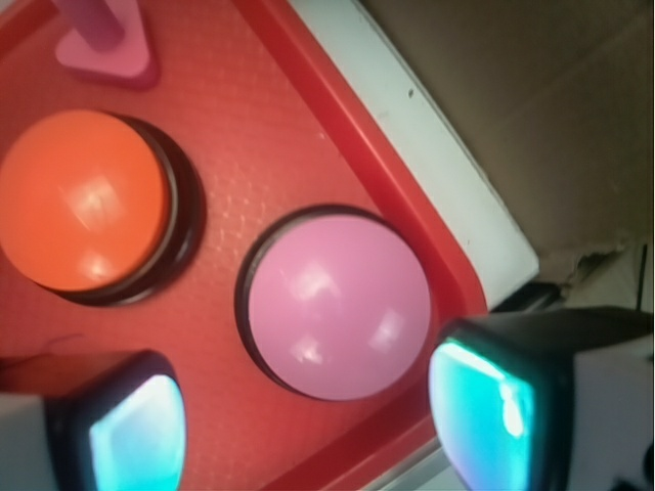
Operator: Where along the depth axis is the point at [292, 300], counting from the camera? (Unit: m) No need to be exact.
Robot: 0.13 m or so.
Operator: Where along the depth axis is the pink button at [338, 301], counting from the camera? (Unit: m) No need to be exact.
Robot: 0.13 m or so.
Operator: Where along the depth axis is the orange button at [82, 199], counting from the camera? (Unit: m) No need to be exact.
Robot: 0.12 m or so.
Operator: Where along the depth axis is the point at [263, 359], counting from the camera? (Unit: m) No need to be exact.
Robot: 0.13 m or so.
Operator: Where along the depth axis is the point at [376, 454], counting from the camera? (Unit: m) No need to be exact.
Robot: 0.15 m or so.
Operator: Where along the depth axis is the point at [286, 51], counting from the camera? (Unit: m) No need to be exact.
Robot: 0.16 m or so.
